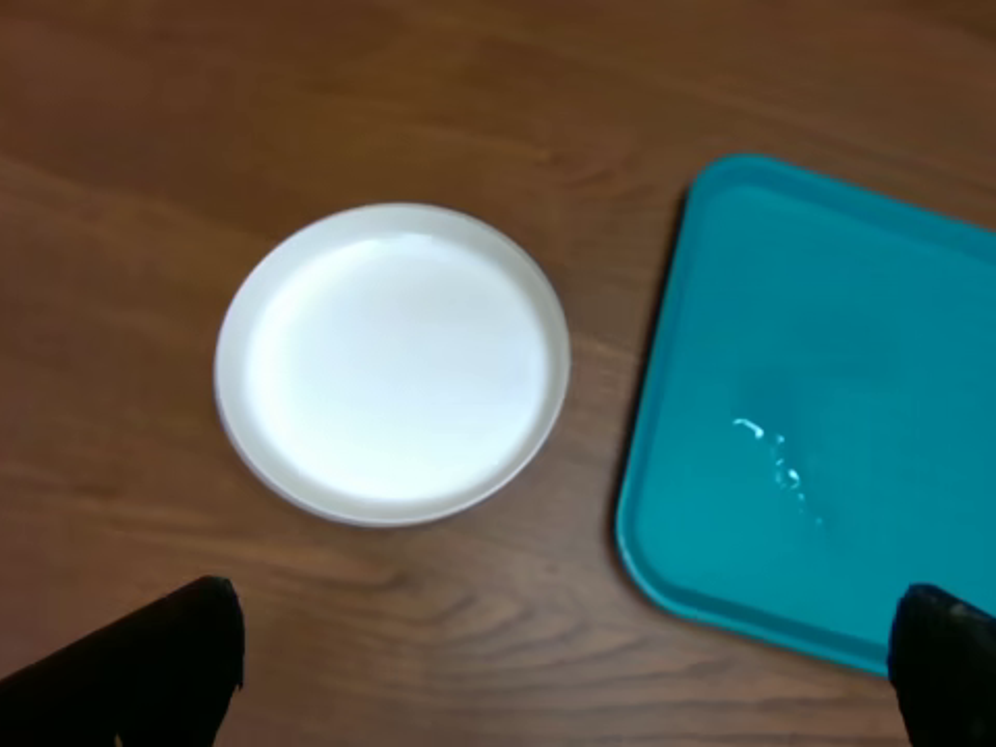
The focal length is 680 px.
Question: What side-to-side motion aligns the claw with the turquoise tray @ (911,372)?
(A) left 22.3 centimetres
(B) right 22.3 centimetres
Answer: (B)

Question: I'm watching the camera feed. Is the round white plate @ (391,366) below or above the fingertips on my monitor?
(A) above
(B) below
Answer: (A)

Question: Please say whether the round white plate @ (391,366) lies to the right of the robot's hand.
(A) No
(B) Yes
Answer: (A)

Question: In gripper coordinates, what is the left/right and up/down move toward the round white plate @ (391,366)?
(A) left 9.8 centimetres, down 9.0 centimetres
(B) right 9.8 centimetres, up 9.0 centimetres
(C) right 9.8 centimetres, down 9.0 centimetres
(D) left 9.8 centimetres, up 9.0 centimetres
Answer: (A)

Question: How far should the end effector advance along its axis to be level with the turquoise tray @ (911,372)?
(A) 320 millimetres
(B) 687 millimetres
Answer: (A)

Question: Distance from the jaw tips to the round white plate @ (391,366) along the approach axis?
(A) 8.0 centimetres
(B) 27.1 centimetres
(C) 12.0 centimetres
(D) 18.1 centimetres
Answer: (B)

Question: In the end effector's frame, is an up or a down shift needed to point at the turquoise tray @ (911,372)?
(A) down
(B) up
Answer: (A)

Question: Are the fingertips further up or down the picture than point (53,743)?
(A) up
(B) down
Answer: (A)

